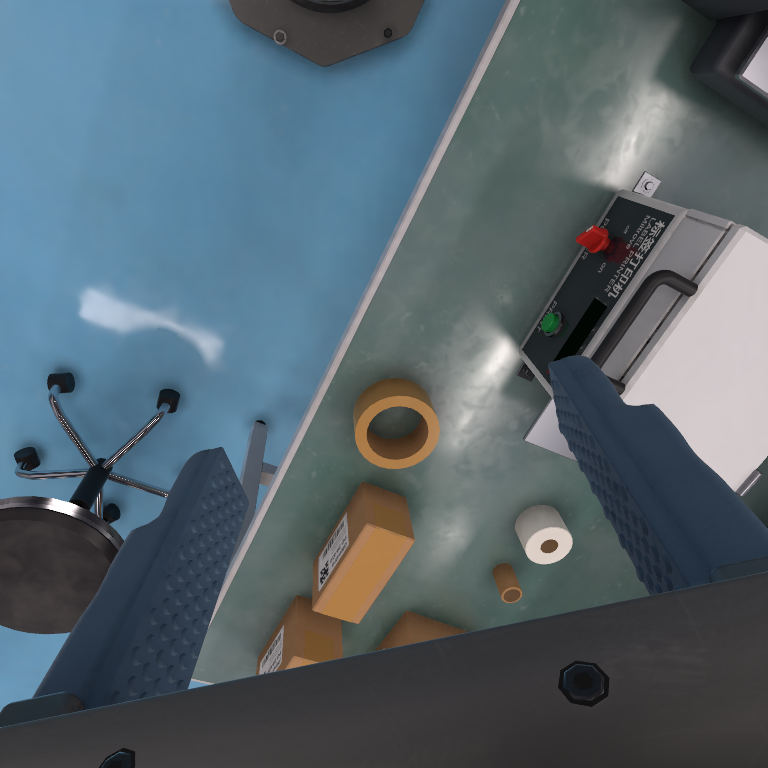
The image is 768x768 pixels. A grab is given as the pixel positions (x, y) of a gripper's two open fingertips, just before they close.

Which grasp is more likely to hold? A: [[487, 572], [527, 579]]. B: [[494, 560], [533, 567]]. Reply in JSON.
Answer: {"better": "A", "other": "slips"}

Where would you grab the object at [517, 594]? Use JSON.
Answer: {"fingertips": [[489, 584], [522, 573]]}

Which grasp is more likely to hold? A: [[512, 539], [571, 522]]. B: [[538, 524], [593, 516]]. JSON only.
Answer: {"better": "A", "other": "finger_hits_object"}

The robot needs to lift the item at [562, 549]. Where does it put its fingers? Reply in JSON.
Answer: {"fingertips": [[513, 543], [570, 518]]}

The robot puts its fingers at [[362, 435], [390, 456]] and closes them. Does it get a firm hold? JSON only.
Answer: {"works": false, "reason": "too_narrow"}

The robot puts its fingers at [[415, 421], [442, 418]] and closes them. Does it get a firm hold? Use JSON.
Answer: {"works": true}

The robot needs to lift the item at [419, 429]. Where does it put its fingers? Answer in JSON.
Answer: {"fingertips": [[342, 431], [384, 429]]}

